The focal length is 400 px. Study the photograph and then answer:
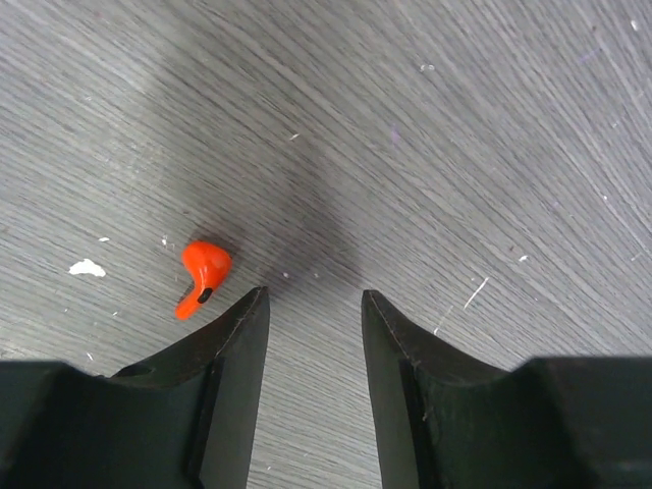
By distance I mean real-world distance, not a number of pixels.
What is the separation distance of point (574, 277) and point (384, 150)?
0.385ft

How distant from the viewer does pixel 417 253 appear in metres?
0.159

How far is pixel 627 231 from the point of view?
17.9 cm

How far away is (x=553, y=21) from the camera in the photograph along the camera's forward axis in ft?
0.423

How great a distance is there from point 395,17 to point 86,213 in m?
0.113

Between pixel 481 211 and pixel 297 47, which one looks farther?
pixel 481 211

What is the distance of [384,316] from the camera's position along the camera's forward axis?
0.360 feet

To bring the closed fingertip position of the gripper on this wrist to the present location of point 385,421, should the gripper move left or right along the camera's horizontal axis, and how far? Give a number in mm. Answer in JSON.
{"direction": "right", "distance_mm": 18}

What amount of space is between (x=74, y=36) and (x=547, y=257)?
189 mm

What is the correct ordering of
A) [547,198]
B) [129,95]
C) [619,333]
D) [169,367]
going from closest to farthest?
[169,367]
[129,95]
[547,198]
[619,333]

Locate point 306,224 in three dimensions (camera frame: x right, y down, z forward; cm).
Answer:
(-0.5, -0.9, 14.3)

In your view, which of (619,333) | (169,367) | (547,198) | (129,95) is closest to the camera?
(169,367)

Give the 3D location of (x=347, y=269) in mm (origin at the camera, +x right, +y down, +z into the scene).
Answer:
(11, 8, 155)

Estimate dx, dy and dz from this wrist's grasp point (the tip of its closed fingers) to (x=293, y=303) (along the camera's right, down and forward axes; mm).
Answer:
(-8, 3, 8)

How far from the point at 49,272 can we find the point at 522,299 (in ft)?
0.625

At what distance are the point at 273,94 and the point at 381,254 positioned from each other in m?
0.071

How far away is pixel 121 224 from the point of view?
0.129 metres

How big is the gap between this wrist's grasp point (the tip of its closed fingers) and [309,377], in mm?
48

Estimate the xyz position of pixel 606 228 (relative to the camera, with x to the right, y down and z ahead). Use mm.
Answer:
(126, -9, 175)

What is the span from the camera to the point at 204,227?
0.136 metres

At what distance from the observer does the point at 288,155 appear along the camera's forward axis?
13.1cm

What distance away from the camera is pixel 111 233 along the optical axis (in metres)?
0.130

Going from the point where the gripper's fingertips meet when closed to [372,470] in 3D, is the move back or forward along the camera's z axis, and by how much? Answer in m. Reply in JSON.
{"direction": "forward", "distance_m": 0.070}

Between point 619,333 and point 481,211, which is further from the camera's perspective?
point 619,333

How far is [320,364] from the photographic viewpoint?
17.5 cm

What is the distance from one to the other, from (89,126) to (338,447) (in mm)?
181

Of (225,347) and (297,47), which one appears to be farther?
(297,47)
